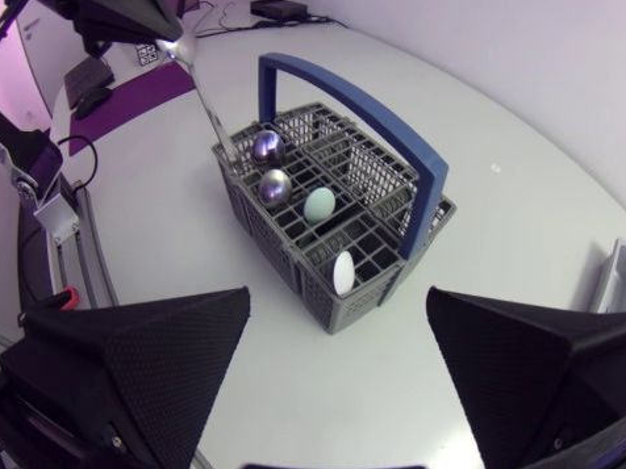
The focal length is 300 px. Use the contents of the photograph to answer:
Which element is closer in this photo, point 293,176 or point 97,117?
point 293,176

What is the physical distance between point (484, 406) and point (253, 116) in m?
0.564

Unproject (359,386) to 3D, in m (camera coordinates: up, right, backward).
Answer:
(-0.160, 0.045, -0.281)

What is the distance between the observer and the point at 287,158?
0.294 meters

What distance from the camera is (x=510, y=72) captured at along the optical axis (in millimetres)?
537

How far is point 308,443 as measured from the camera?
9.76 inches

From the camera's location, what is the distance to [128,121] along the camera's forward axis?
0.539 metres

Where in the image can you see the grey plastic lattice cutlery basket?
(329, 221)

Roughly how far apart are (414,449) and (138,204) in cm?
49.2

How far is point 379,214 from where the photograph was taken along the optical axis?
254 mm

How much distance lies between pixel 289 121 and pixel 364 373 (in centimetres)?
29.0

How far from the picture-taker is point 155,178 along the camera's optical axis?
44.2 cm

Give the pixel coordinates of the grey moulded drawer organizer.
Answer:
(624, 279)

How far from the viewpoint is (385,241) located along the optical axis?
9.64 inches

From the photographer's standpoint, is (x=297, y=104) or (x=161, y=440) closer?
(x=161, y=440)

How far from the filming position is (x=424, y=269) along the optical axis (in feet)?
1.168

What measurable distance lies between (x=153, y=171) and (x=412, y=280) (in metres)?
0.438

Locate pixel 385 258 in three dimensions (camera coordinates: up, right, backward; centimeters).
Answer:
(-2.0, 5.9, -23.9)

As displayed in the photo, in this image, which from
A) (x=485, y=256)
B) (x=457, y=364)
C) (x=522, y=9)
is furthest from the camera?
(x=522, y=9)
